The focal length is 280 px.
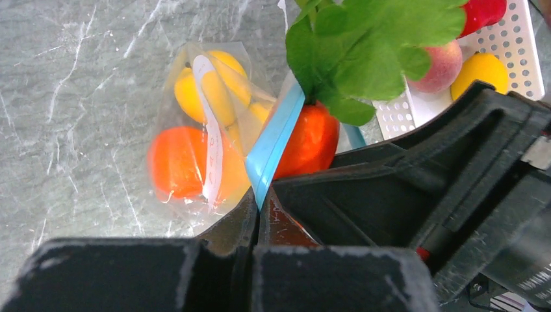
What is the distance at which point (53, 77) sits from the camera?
290 millimetres

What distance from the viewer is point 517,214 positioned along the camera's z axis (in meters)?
0.097

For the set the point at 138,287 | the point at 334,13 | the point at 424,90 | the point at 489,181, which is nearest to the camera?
the point at 138,287

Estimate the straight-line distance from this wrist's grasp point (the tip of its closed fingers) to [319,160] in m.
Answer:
0.036

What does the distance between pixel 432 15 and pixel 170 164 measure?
0.244 m

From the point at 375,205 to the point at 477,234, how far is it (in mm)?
40

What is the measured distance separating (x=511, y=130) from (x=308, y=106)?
88mm

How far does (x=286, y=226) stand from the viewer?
0.297 feet

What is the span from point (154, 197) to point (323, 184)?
252 millimetres

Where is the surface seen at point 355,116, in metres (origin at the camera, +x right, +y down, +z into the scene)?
(0.039, -0.020, 0.134)

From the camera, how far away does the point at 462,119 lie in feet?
0.324

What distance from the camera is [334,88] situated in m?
0.128

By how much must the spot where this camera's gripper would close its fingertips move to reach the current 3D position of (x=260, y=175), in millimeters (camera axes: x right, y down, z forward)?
(0, -10, -24)

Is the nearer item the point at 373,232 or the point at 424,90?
the point at 373,232

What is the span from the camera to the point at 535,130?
84mm

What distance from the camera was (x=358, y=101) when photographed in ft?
0.415

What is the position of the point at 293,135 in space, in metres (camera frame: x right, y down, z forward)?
(0.010, -0.012, 0.150)

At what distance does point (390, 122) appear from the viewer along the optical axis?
373 mm

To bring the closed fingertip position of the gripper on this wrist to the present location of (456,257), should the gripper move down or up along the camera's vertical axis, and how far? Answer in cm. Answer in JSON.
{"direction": "down", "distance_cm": 2.2}

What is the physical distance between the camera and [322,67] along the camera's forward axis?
5.15 inches

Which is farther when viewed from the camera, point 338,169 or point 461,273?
point 338,169

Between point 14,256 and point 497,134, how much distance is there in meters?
0.421

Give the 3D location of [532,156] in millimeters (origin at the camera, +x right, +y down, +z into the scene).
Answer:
(81, 0, 88)

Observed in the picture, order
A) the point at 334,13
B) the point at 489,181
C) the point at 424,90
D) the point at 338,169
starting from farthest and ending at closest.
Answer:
the point at 424,90, the point at 338,169, the point at 334,13, the point at 489,181

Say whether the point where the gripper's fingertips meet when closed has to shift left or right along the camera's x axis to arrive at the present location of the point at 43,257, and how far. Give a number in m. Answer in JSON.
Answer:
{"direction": "left", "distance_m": 0.021}

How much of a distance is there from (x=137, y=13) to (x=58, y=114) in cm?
13.8

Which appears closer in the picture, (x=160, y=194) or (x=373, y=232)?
(x=373, y=232)
